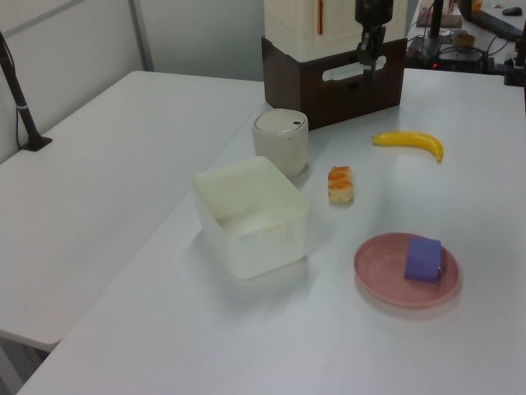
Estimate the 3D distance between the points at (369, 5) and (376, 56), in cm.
12.3
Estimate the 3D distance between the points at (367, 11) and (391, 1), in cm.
4.9
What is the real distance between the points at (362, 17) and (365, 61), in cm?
9.2
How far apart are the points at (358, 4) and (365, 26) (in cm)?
4.4
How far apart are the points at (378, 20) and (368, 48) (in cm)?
5.7
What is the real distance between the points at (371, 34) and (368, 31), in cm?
0.7
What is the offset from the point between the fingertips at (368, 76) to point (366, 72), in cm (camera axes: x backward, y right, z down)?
1.9, -0.8, -0.3
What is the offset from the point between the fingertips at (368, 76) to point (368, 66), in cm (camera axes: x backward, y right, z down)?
3.2, -0.7, -1.3
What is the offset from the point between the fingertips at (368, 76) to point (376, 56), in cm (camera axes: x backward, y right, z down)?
3.1, 0.9, -3.5
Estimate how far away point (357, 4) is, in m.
0.996
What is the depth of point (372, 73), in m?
1.088
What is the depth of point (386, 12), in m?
0.982
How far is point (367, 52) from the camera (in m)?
1.006
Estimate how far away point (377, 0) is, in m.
0.988
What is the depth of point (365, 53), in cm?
101.3
